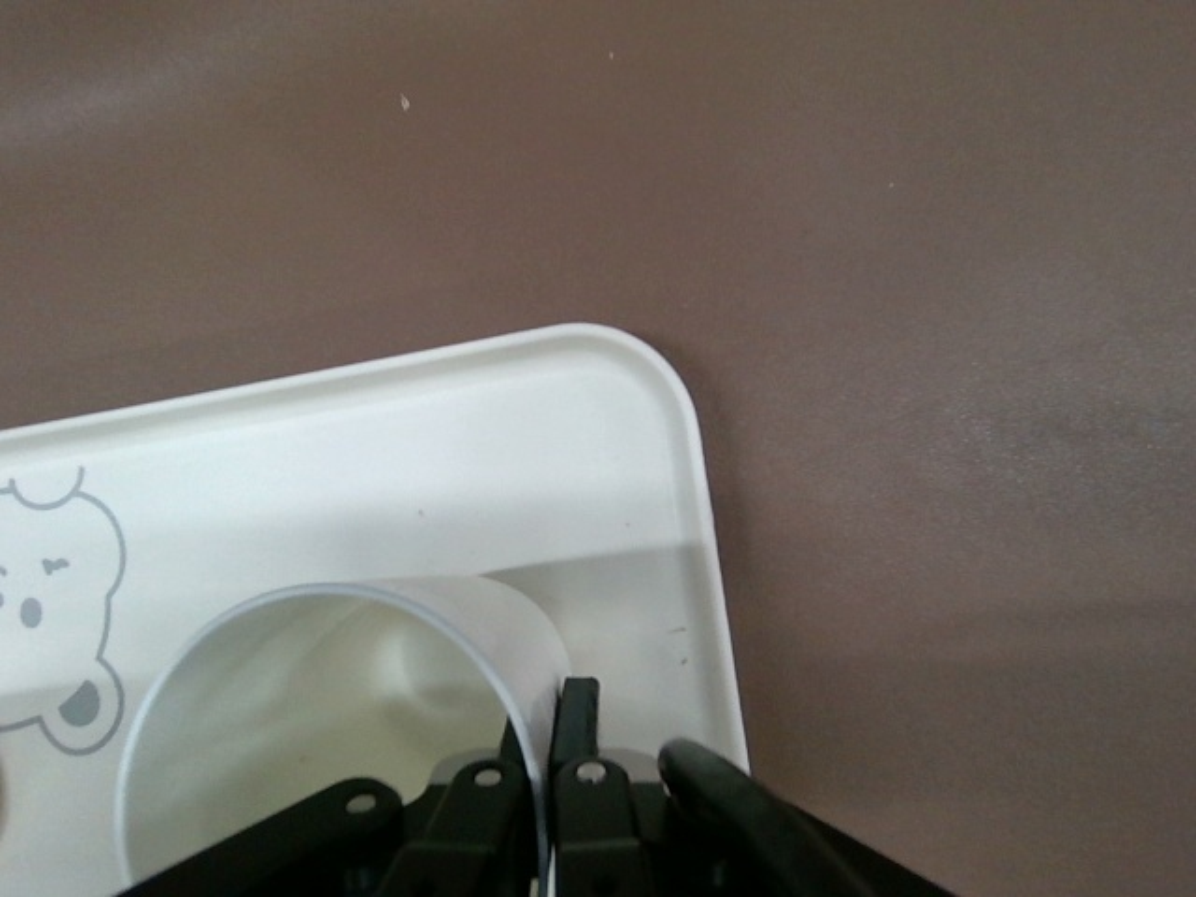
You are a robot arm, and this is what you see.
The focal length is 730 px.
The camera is 20.2 cm above the table.
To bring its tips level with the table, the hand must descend 3.9 cm.
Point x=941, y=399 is 0.0 cm above the table.
